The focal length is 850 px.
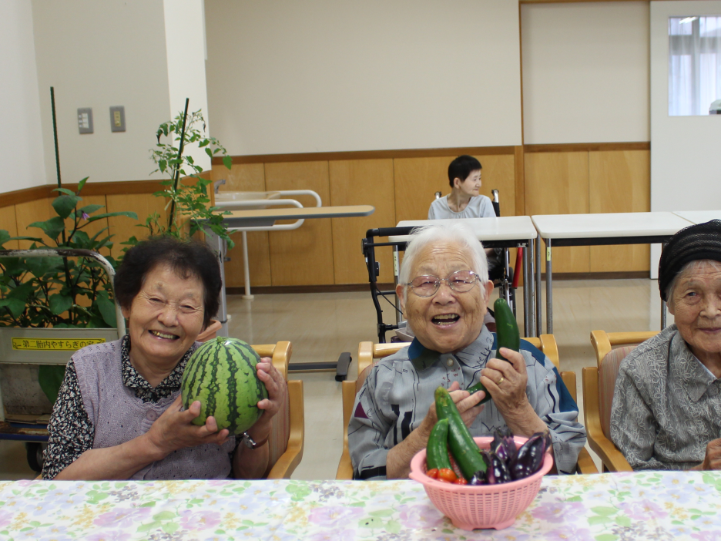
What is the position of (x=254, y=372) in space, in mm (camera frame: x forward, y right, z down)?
(1562, -190, 186)

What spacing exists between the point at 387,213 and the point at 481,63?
137cm

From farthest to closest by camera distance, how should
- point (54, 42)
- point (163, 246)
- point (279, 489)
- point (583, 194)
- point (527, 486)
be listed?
point (583, 194) > point (54, 42) > point (163, 246) > point (279, 489) > point (527, 486)

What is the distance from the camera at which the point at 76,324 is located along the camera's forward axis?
3.39 meters

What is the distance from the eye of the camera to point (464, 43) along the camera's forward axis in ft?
21.5

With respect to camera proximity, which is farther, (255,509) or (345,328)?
(345,328)

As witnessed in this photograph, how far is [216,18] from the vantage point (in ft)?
22.2

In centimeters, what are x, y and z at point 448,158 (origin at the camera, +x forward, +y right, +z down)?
(672, 70, -88)

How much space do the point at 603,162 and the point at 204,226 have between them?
12.6 feet

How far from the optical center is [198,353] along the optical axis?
5.10ft

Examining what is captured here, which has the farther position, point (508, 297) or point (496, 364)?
point (508, 297)

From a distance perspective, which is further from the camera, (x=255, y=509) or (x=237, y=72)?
(x=237, y=72)

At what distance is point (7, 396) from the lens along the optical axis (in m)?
3.43

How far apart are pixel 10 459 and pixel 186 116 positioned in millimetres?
1816

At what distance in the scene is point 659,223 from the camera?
4073 millimetres

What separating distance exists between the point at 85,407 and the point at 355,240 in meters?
5.19

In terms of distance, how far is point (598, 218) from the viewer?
14.9 feet

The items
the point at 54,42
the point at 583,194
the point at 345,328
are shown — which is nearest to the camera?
the point at 54,42

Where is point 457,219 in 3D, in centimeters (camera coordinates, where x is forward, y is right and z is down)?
(513, 59, -31)

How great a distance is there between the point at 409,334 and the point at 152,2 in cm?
292

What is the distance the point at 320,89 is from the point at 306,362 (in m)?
2.75

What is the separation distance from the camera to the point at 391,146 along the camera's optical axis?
6.76m

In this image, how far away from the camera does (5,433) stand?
130 inches
